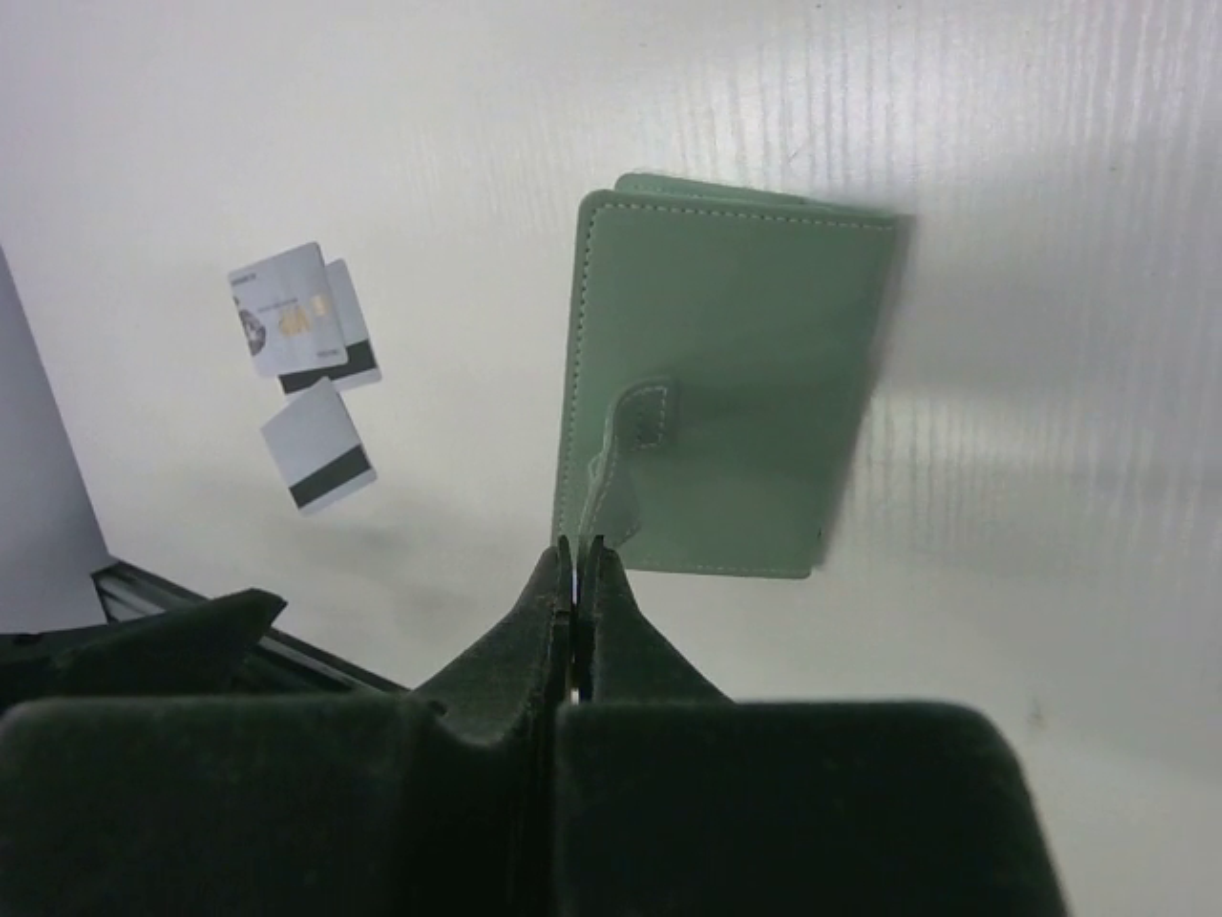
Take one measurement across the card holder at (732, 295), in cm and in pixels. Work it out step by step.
Physical size ≈ 7.8 cm
Opposite edges: (568, 359), (862, 405)
Apparent size = √((862 - 568)² + (405 - 359)²) = 298 px
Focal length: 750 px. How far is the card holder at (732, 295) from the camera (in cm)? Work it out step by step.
Distance = focal length × physical size / apparent size = 750 × 7.8 / 298 = 19.6 cm
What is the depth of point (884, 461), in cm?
20.1
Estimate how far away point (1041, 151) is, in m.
0.158
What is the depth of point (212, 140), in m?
0.346
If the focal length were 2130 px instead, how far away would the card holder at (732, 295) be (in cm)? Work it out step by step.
Distance = focal length × physical size / apparent size = 2130 × 7.8 / 298 = 55.8 cm
